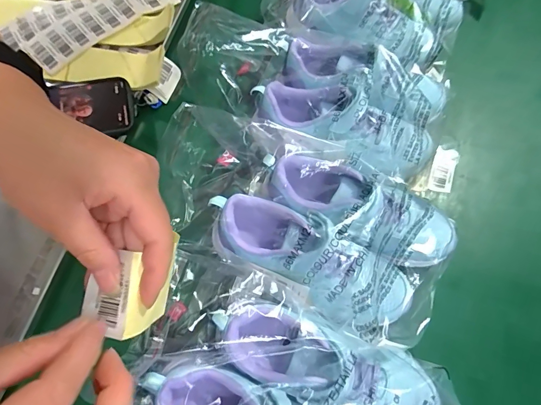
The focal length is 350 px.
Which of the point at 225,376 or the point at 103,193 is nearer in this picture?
the point at 103,193

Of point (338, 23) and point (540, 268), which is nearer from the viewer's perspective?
point (540, 268)

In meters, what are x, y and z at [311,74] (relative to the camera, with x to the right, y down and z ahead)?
(0.053, -0.169, 0.464)

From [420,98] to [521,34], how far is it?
341mm

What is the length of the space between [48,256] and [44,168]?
26.0 cm

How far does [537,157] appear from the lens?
0.507m

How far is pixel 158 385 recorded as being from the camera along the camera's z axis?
1.025 feet

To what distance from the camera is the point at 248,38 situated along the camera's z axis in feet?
1.383

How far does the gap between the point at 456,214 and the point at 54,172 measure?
46.4cm

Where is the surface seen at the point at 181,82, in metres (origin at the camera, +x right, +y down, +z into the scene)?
(-0.126, -0.170, 0.497)

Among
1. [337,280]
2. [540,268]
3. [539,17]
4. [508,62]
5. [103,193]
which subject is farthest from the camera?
[539,17]

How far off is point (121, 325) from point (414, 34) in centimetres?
52.6

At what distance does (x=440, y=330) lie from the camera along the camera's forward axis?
0.420 meters

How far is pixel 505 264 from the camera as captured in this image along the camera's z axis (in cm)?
45.0

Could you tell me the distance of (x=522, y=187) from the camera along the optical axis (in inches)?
19.26

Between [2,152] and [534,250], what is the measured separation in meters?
0.561

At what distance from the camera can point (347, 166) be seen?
0.396 m

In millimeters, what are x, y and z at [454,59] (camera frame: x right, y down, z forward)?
(296, -230, 567)

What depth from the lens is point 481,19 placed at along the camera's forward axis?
62.3 cm

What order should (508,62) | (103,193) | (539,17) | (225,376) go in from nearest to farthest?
(103,193)
(225,376)
(508,62)
(539,17)

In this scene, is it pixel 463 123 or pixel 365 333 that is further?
pixel 463 123

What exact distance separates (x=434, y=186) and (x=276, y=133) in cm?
19.8

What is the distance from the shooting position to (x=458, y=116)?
1.682 feet
